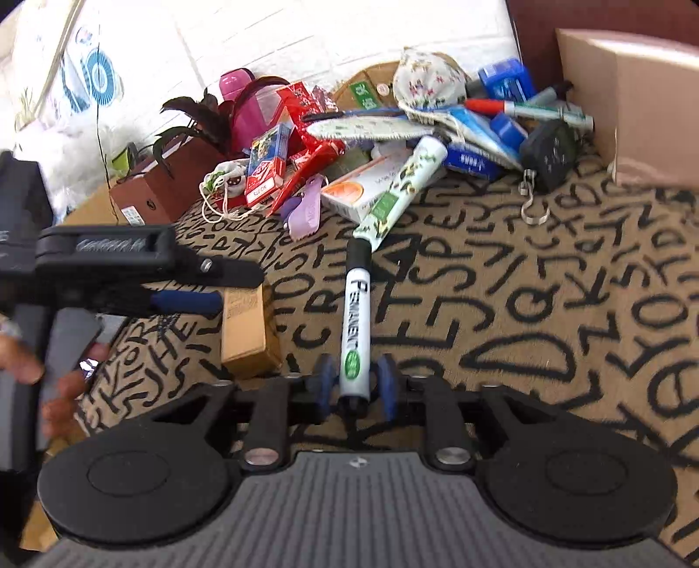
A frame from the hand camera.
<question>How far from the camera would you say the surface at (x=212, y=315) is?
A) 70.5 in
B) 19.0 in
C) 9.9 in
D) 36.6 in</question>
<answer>C)</answer>
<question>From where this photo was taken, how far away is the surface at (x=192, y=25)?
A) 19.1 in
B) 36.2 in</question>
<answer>A)</answer>
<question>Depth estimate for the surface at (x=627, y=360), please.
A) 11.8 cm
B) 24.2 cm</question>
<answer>A)</answer>
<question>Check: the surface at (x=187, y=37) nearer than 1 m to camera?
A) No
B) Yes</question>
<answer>B)</answer>
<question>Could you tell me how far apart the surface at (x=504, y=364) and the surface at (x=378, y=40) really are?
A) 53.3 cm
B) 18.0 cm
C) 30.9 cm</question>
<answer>A)</answer>
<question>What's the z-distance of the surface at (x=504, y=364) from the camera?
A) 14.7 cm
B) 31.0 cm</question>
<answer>A)</answer>
